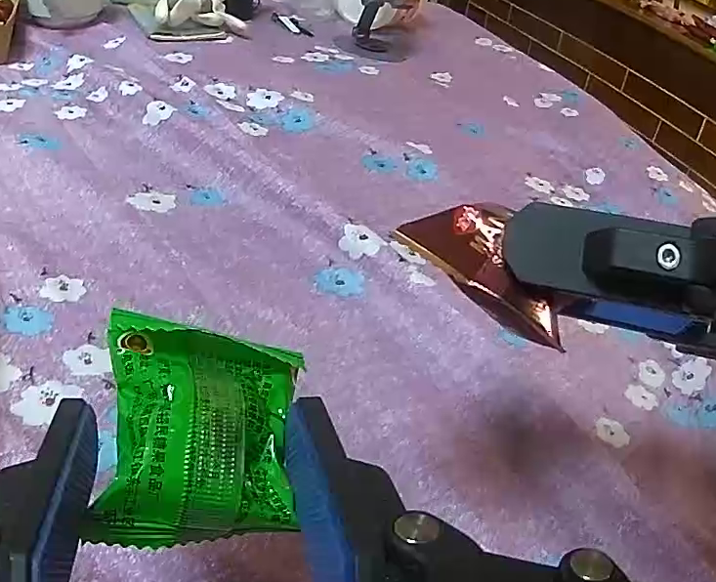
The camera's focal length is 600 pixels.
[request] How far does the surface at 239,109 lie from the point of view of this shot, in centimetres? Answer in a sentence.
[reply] The camera sees the surface at 239,109 at a depth of 42.4 cm.
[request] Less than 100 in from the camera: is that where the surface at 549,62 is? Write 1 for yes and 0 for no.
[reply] 1
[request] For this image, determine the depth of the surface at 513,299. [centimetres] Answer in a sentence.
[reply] The depth of the surface at 513,299 is 13.9 cm.
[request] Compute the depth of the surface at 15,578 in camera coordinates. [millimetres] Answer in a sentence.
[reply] The surface at 15,578 has a depth from the camera of 62 mm.
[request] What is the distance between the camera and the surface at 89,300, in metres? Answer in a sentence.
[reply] The surface at 89,300 has a depth from the camera of 0.246 m.
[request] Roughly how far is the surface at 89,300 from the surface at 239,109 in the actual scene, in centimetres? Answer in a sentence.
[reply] A straight line from the surface at 89,300 to the surface at 239,109 would be 22.9 cm long.
